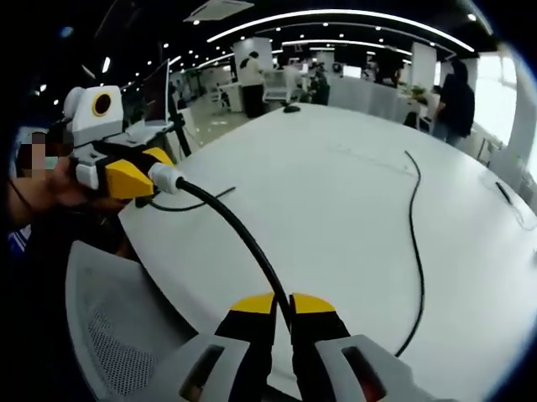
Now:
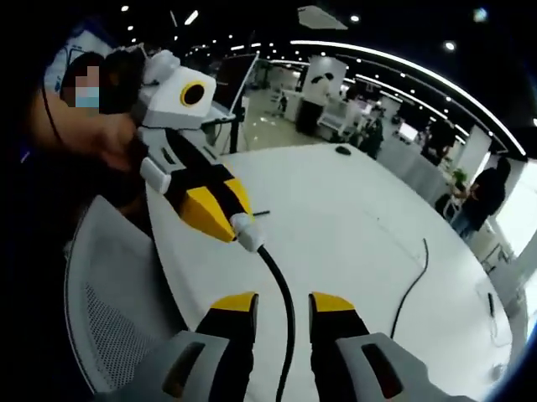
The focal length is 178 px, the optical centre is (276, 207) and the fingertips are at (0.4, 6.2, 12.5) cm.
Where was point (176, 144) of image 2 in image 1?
[100, 147]
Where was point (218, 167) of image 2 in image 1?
[138, 146]
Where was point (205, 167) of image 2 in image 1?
[124, 150]
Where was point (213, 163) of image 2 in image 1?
[133, 146]
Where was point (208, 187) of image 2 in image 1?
[126, 158]
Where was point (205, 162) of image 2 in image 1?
[126, 147]
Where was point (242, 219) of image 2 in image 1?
[157, 168]
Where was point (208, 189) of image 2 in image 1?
[126, 160]
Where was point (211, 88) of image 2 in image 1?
[116, 96]
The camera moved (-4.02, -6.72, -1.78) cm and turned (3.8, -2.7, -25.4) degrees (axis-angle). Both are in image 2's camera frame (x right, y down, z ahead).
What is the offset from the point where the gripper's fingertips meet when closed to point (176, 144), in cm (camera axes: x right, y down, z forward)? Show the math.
Match in image 1: (100, 147)
Lens distortion: too large to triangulate
Depth ≈ 13.8 cm
Right of the camera ≈ -9.2 cm
Down from the camera ≈ -5.8 cm
From the fingertips = (right, down, depth) - fingertips = (-9.2, -5.8, 13.8) - (0.4, 6.2, 12.5) = (-9.6, -12.0, 1.3) cm
Between the fingers? no
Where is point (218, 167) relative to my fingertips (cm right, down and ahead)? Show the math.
Match in image 1: (138, 146)
Lens distortion: too large to triangulate
Depth ≈ 15.8 cm
Right of the camera ≈ -5.4 cm
Down from the camera ≈ -3.8 cm
From the fingertips = (right, down, depth) - fingertips = (-5.4, -3.8, 15.8) - (0.4, 6.2, 12.5) = (-5.8, -10.0, 3.3) cm
Between the fingers? no
